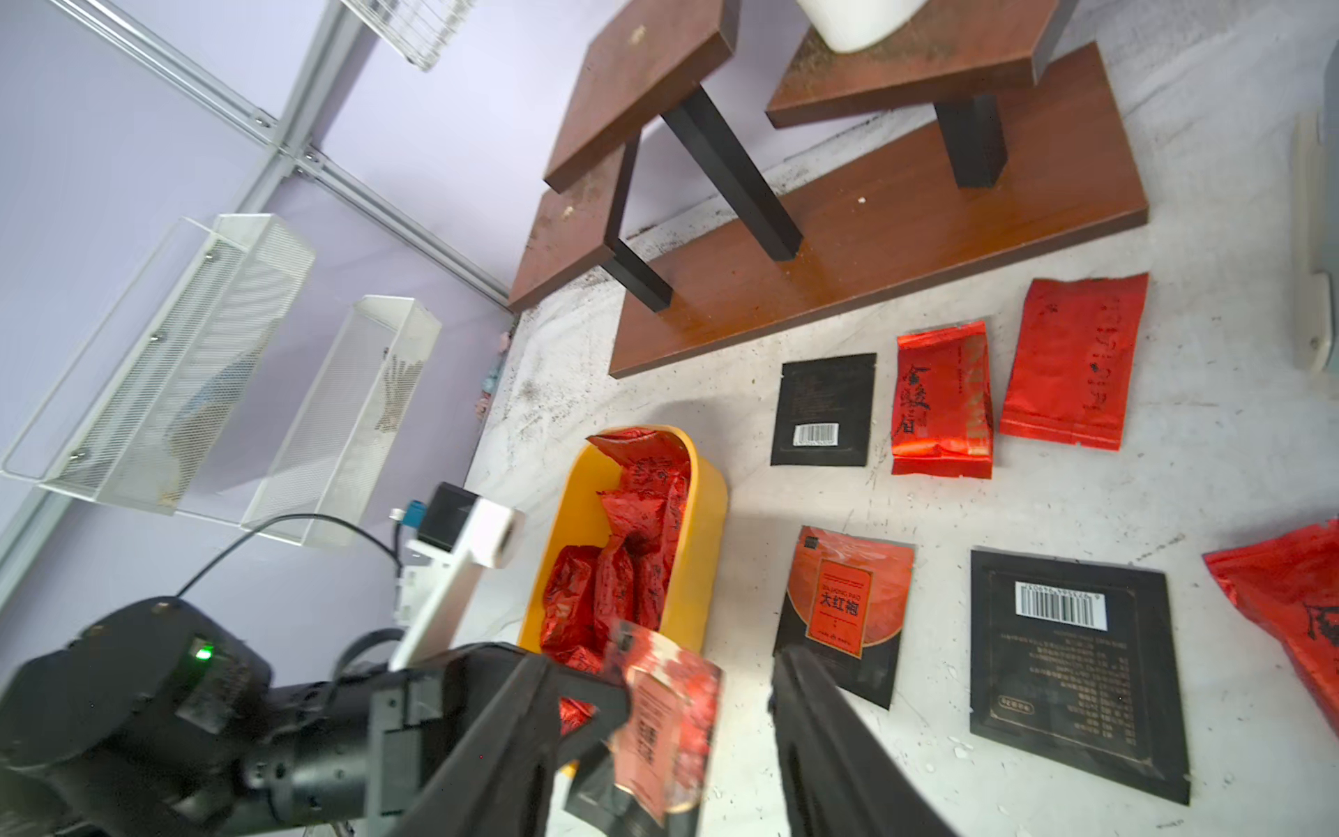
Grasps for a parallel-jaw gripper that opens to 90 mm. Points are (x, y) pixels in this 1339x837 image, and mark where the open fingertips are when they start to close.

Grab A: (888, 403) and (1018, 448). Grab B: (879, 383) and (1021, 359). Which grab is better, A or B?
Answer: A

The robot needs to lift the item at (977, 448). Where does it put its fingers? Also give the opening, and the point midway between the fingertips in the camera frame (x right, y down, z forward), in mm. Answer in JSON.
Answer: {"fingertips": [[885, 407], [1013, 393]], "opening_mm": 75, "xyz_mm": [191, -5, 316]}

